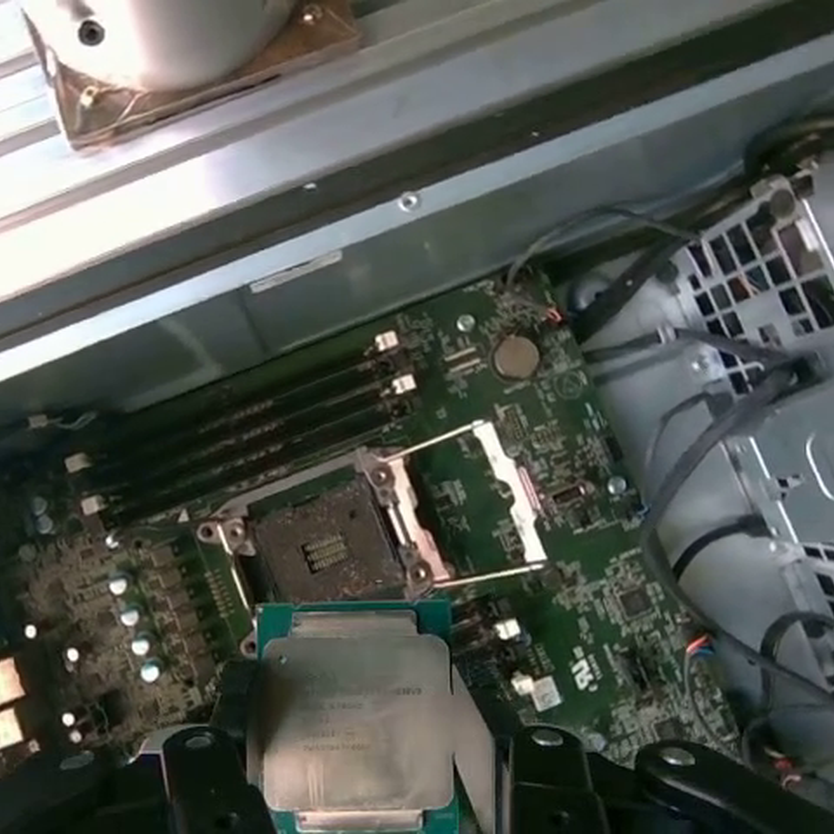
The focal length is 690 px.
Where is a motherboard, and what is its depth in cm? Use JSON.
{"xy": [426, 452], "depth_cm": 31.6}
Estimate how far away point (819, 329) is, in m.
0.256
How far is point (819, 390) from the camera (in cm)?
23.6
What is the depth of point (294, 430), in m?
0.316
